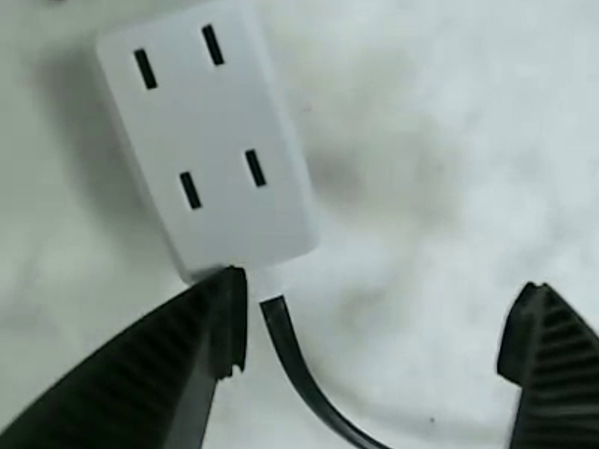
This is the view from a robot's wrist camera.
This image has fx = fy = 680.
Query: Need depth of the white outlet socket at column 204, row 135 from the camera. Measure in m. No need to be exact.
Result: 0.11
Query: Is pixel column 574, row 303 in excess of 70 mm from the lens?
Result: yes
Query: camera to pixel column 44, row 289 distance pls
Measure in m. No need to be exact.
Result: 0.14
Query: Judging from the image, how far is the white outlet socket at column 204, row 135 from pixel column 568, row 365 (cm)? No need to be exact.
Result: 7
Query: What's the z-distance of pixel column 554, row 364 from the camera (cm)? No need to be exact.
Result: 10
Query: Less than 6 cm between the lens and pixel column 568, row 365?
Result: no
